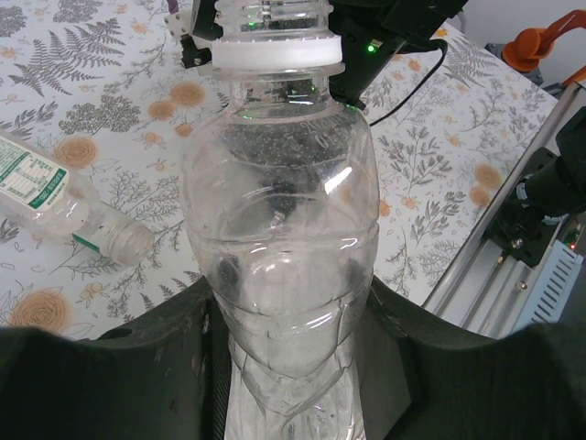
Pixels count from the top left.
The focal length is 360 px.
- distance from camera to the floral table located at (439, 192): 45.4 centimeters
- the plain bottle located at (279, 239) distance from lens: 8.3 centimeters
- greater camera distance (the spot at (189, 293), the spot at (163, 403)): the spot at (189, 293)
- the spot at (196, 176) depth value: 8.8 centimeters
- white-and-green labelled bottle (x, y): (55, 197)
